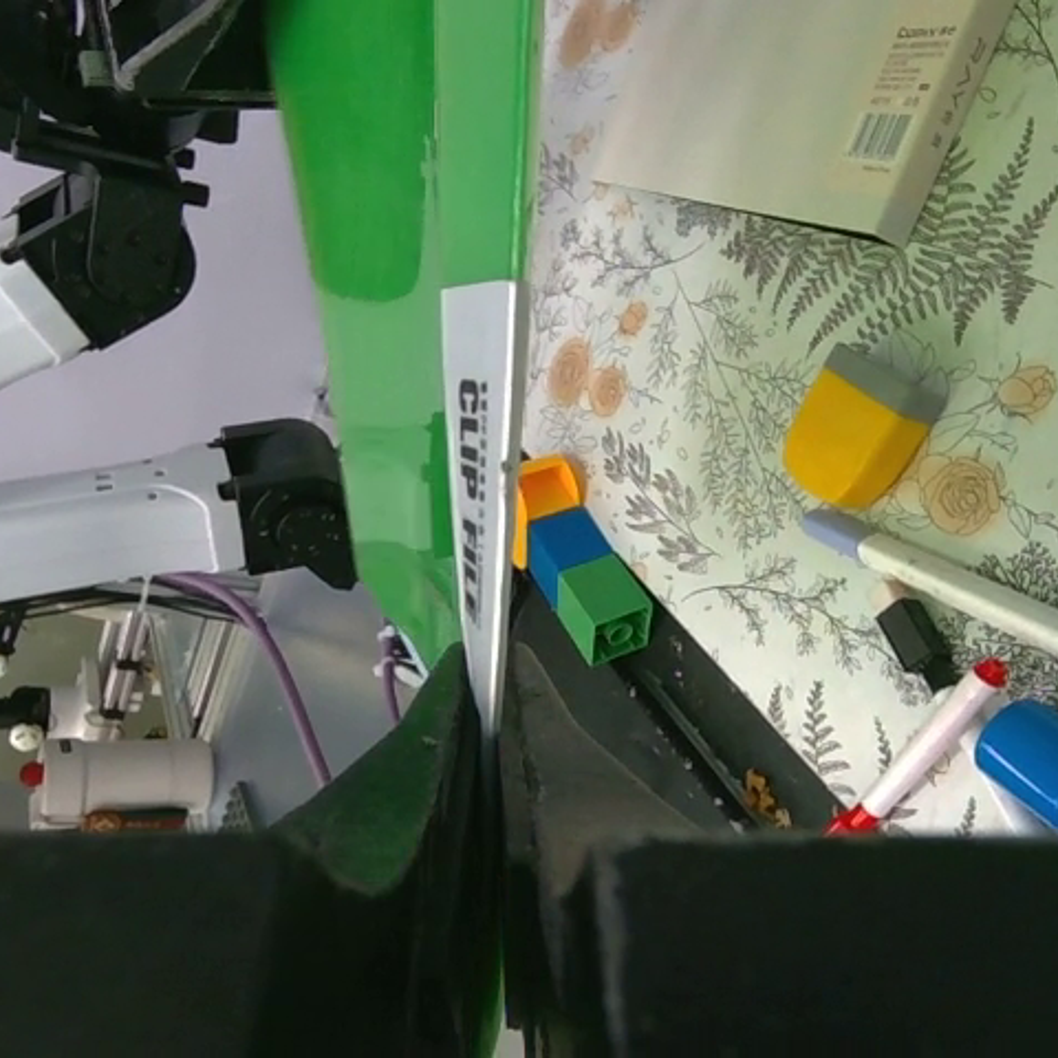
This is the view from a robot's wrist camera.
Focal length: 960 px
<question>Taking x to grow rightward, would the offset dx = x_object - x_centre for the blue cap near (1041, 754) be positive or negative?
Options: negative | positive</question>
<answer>positive</answer>
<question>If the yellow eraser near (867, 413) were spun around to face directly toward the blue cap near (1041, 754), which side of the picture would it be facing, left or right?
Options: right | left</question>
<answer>right</answer>
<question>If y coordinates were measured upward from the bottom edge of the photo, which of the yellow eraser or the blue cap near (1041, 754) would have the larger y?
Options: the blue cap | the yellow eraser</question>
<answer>the yellow eraser</answer>
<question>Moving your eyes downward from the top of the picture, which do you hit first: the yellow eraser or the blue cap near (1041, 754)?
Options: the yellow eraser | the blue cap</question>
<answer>the yellow eraser</answer>
